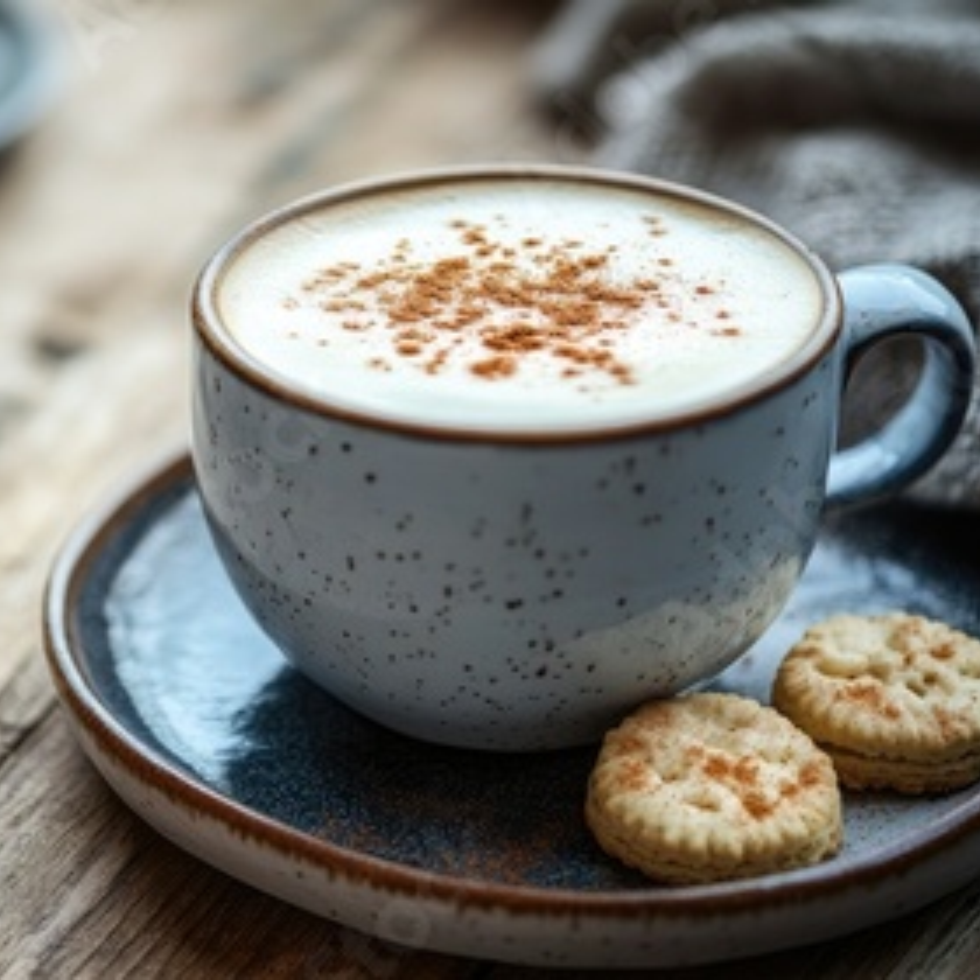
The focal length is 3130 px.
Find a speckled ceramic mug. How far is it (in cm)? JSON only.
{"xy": [537, 435], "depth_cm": 46.5}
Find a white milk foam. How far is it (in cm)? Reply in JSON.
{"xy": [519, 306], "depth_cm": 50.8}
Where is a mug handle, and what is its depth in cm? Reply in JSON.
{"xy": [932, 393], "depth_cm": 53.7}
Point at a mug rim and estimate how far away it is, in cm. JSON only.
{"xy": [495, 432], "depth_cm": 46.6}
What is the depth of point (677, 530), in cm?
47.7
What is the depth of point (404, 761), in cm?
51.3
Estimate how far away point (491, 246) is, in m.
0.529
